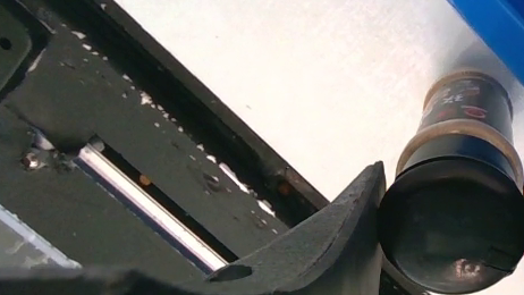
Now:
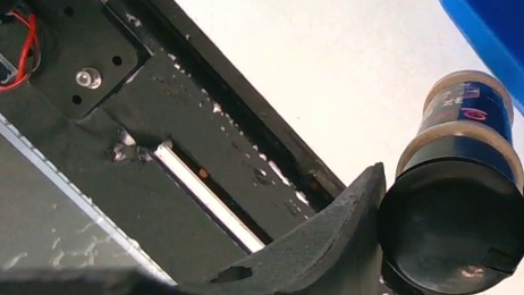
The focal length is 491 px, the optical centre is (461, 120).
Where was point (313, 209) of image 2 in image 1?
[281, 220]
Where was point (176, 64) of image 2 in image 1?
[85, 44]
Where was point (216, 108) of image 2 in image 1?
[144, 99]
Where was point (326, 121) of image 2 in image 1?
[284, 111]
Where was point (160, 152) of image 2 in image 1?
[87, 157]
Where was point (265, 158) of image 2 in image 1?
[215, 160]
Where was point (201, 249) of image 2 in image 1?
[154, 270]
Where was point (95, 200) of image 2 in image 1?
[21, 216]
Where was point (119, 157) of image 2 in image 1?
[36, 165]
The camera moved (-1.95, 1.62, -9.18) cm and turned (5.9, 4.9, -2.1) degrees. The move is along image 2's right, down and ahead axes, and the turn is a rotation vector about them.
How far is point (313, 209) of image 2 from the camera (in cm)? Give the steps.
Match in image 1: (281, 220)
Lens distortion: small
With the camera's turn undone = (281, 220) rotated by (-5.9, -4.9, 2.1) degrees = (221, 271)
Shift in x = 221 - 313 = -92 px
Pixels from centre = 221 - 461 = -240 px
Depth = (focal length * move right - pixels from centre * move ahead) / shift = (491 * (-1.95) - (-240) * (-9.18)) / (-92) = (-957.45 - 2203.2) / (-92) = -3160.65 / (-92) = 34.4 cm
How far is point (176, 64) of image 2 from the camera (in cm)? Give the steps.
Match in image 1: (85, 44)
Lens distortion: small
With the camera's turn undone = (85, 44) rotated by (-5.9, -4.9, 2.1) degrees = (21, 76)
Shift in x = 21 - 176 = -155 px
Pixels from centre = 21 - 461 = -440 px
Depth = (focal length * move right - pixels from centre * move ahead) / shift = (491 * (-1.95) - (-440) * (-9.18)) / (-155) = (-957.45 - 4039.2) / (-155) = -4996.65 / (-155) = 32.2 cm
